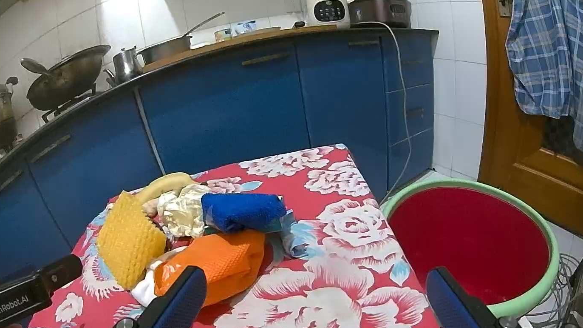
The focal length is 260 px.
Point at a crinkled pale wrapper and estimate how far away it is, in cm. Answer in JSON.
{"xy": [180, 213], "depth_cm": 27.3}
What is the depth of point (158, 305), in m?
0.072
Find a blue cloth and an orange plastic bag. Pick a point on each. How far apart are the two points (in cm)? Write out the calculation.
Blue cloth: pixel (230, 211), depth ≈ 22.1 cm
Orange plastic bag: pixel (230, 259), depth ≈ 21.6 cm
Difference in the image plane ≈ 4.2 cm
Depth difference = 22.1 - 21.6 = 0.5 cm
Distance = √(difference in the image plane² + depth difference²) = √(4.2² + 0.5²) = 4.2 cm
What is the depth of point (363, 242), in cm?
27.3
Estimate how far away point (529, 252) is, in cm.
27.5
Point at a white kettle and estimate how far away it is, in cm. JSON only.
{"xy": [326, 0], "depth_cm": 78.2}
